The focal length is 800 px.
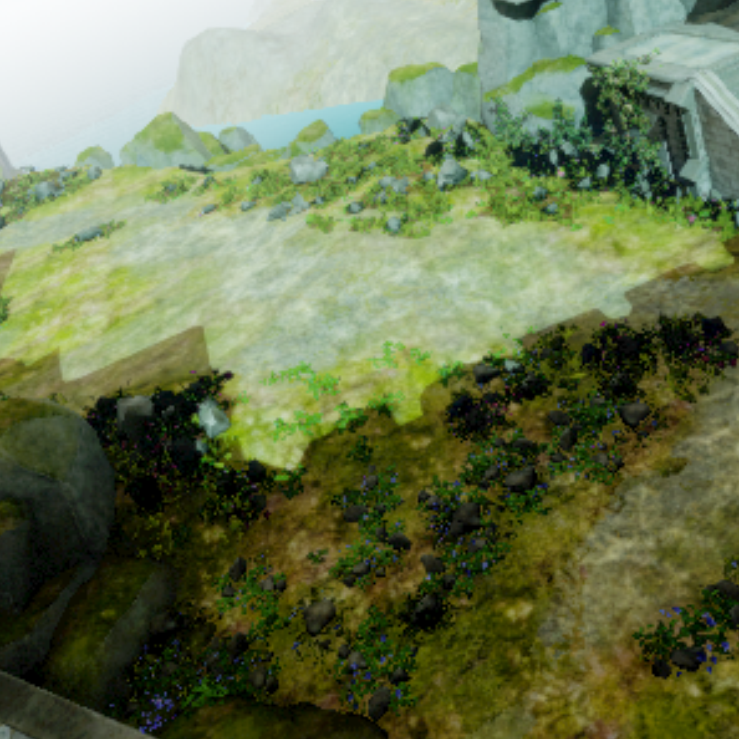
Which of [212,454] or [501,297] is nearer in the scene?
[212,454]

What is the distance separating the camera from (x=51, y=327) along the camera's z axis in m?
29.4

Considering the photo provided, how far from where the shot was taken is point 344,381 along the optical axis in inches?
836

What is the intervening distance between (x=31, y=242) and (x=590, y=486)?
1270 inches

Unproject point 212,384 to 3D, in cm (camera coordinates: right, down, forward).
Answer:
(-422, 23, 2187)

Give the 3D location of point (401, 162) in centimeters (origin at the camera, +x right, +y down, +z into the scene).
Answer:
(128, -819, 3030)

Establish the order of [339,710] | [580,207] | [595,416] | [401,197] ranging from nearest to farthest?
[339,710], [595,416], [580,207], [401,197]

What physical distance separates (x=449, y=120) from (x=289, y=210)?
7.72 m

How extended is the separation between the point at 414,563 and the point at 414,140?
20461 millimetres

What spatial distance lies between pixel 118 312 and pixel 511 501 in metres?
17.1

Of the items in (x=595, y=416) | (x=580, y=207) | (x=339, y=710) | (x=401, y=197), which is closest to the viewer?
(x=339, y=710)

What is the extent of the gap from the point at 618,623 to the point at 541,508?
270 centimetres

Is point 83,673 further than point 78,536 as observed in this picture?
No

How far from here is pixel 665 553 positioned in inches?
591

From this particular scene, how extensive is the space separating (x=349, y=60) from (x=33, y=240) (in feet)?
129

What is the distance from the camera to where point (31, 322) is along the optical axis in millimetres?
30442

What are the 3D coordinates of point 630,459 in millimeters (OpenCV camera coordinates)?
(5253, 1619, 16913)

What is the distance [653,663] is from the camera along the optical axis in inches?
533

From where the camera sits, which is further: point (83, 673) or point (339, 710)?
point (83, 673)

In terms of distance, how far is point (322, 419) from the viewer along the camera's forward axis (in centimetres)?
2026

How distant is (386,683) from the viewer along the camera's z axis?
49.1ft

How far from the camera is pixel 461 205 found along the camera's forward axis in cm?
2640

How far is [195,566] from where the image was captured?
18659mm
